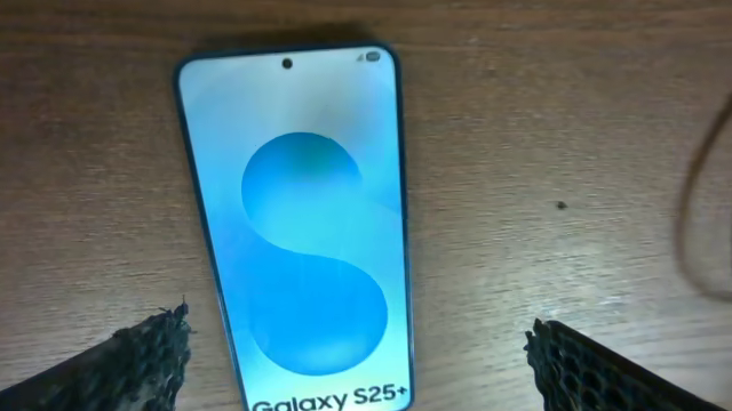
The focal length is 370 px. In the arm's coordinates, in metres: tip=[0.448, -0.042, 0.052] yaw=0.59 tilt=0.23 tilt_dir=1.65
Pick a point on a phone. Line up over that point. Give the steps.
Phone: at (300, 217)
Spot straight below the gripper: (349, 259)
Gap right in the picture ≈ -0.018 m
Gap up in the picture ≈ 0.018 m
Picture right, in the arm's axes = (cos(yaw), sin(yaw)) = (cos(0.59), sin(0.59)) = (0.831, 0.556)
Picture up, in the arm's axes = (-sin(yaw), cos(yaw)) = (-0.556, 0.831)
Move = gap right × picture right + gap up × picture up = -0.018 × (0.831, 0.556) + 0.018 × (-0.556, 0.831) = (-0.025, 0.005) m
Target = tip + move = (0.448, -0.042) + (-0.025, 0.005) = (0.423, -0.037) m
Distance to move = √((-0.025)² + 0.005²) = 0.025 m
Lined up before moving (within 0.02 m)? 0.025 ≥ 0.02, so no
